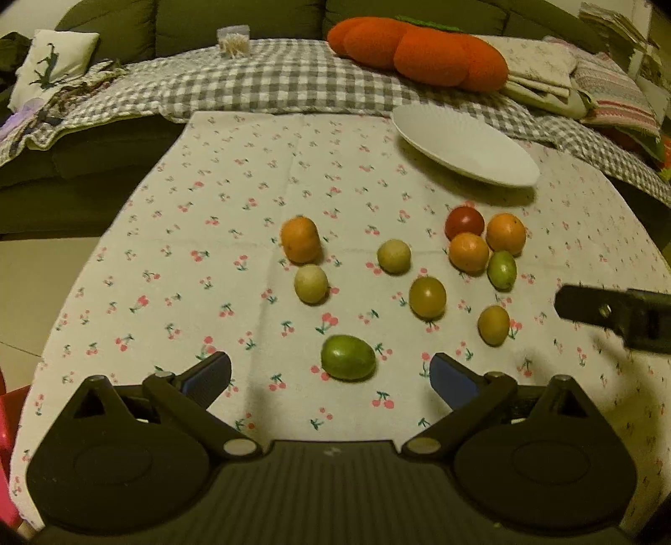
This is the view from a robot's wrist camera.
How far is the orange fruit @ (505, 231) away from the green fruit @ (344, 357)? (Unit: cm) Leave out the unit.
20
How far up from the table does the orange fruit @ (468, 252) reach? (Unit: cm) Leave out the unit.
3
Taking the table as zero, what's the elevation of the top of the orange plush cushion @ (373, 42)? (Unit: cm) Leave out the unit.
16
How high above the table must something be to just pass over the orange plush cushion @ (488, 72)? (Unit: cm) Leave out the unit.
16
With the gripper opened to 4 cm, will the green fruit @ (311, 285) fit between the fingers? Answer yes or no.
yes
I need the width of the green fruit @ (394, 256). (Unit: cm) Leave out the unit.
3
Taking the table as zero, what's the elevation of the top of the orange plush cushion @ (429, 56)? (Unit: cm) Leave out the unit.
15
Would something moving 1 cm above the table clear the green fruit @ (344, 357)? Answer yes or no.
no
